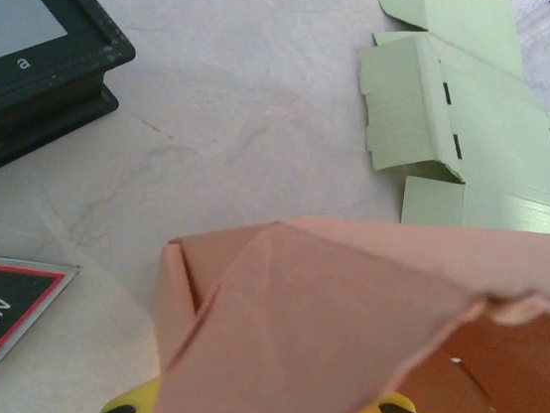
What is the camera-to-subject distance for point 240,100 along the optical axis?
22.7cm

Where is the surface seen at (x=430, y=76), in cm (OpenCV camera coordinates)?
(10.5, -8.8, 27.2)

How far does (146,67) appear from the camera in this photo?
0.663 feet

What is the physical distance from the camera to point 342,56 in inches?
11.44

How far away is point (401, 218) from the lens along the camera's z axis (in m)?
0.264

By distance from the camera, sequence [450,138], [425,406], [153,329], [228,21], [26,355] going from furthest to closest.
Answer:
1. [450,138]
2. [228,21]
3. [425,406]
4. [153,329]
5. [26,355]

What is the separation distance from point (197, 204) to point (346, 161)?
4.35 inches

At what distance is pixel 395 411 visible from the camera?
6.1cm

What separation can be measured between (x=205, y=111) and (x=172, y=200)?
0.185ft

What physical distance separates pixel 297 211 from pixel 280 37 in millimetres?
123

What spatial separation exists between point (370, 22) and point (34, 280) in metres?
0.307

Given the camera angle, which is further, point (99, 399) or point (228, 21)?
point (228, 21)

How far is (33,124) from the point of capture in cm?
15.2

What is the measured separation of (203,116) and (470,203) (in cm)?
19.4

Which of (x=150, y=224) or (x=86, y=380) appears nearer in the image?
(x=86, y=380)

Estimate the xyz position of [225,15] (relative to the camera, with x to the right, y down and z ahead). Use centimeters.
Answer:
(-3.1, -11.9, 24.4)

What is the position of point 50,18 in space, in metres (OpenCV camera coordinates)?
(-0.083, -0.069, 0.140)

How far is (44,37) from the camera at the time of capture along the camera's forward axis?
0.446ft

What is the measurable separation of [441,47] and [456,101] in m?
0.056

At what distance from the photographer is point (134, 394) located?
0.212 feet

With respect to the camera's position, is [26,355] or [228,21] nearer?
[26,355]

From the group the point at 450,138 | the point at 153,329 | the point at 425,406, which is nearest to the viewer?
the point at 153,329

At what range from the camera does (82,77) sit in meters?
0.141
